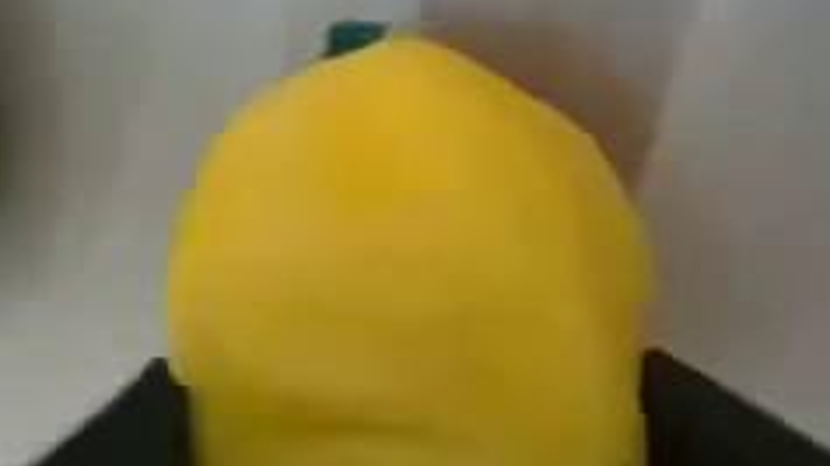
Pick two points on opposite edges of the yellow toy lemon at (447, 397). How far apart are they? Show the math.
Physical span ≈ 3.6 cm
Opposite edges: (189, 395), (634, 399)
Apparent span = √((634 - 189)² + (399 - 395)²) = 445 px
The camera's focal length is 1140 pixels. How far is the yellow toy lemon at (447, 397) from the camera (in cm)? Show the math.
Distance from the camera = focal length · physical span / apparent span = 1140 · 3.6 / 445 = 9.2 cm
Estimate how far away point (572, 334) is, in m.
0.09
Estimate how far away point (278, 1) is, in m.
0.13
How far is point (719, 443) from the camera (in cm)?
8.4
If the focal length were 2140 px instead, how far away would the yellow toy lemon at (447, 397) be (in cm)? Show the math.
Distance from the camera = focal length · physical span / apparent span = 2140 · 3.6 / 445 = 17.3 cm
